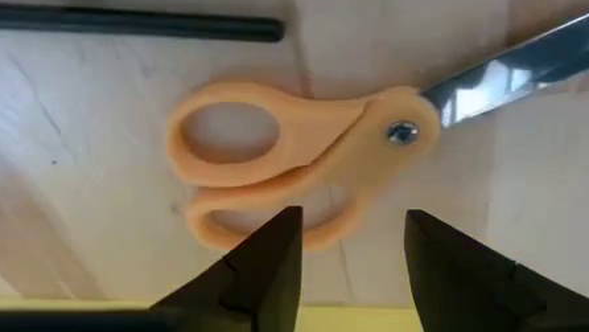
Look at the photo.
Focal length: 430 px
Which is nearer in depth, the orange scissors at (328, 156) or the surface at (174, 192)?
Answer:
the orange scissors at (328, 156)
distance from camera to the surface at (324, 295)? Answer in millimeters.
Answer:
157mm
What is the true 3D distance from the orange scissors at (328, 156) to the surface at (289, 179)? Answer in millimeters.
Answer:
13mm
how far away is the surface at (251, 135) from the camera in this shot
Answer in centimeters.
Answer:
11.5cm
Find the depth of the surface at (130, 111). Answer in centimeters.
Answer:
11.5cm
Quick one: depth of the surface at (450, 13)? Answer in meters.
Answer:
0.088m
